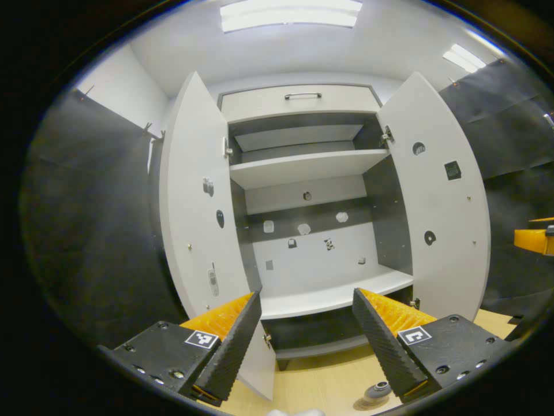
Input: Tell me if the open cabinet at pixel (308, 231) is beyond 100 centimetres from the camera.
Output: No
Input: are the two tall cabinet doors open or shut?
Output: Both tall doors are swung open.
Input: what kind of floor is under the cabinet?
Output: Light wood-look floor
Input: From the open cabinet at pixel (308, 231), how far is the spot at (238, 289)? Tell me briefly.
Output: Roughly 40.6 centimetres in a straight line.
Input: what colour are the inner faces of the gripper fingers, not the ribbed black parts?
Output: Orange-yellow
